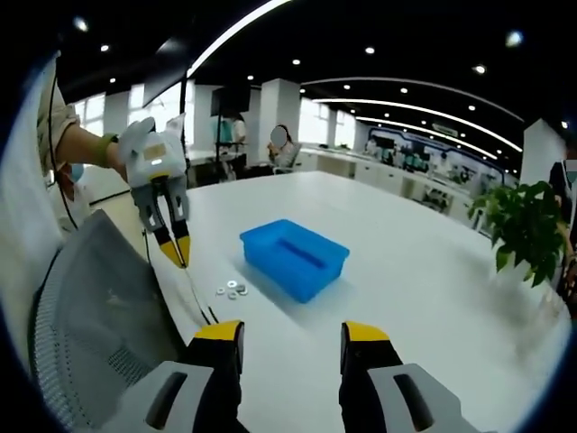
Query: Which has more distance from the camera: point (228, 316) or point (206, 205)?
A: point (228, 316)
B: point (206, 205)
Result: B
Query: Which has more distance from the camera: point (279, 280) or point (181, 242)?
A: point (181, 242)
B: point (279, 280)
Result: B
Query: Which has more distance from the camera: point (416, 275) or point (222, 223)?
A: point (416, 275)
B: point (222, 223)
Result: B
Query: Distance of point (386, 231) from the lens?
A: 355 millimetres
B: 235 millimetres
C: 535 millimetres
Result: C
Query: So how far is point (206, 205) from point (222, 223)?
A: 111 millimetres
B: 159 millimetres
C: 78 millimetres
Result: B
